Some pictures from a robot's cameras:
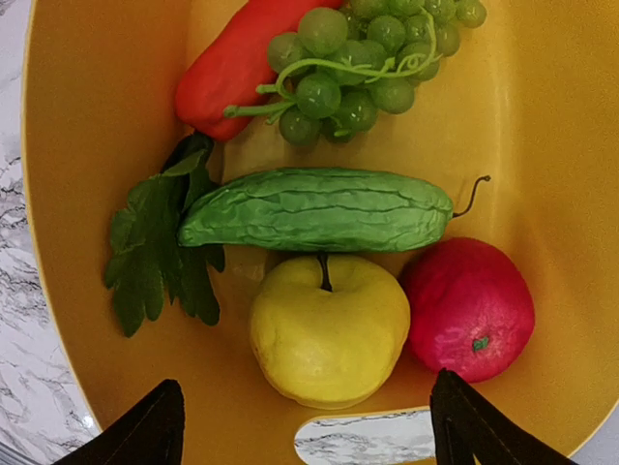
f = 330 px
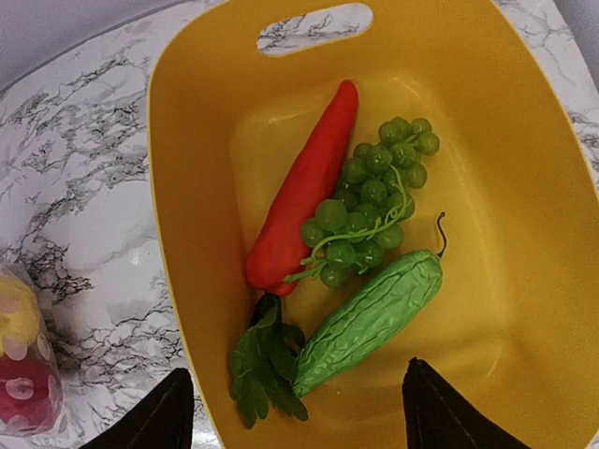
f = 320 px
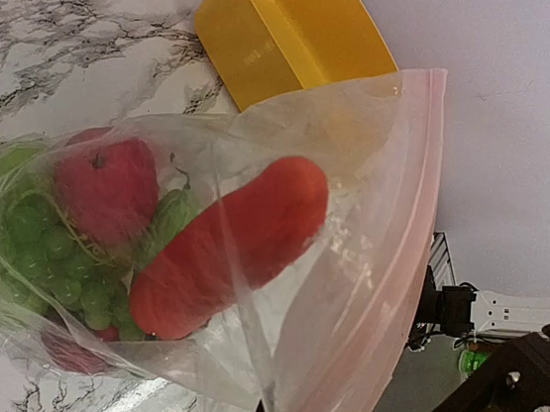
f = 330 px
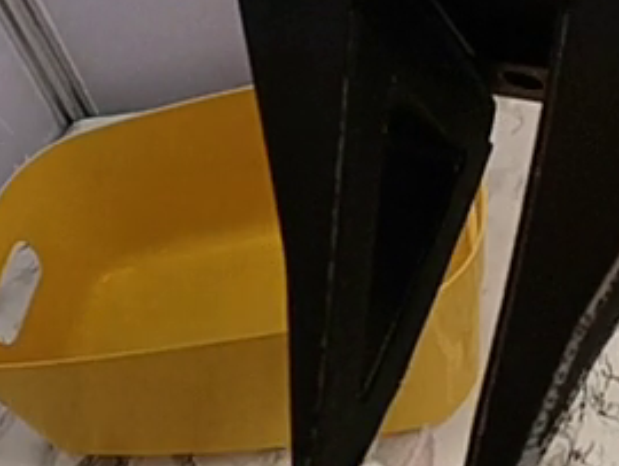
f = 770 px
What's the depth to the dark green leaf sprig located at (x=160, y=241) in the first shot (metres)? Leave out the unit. 0.127
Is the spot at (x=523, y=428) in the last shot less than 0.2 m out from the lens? yes
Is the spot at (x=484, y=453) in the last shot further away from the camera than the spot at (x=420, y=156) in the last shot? no
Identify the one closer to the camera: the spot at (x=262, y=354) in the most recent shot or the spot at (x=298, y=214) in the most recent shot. spot at (x=298, y=214) in the most recent shot
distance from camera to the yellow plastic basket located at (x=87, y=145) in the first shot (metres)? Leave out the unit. 0.083
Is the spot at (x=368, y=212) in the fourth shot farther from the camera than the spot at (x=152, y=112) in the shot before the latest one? no
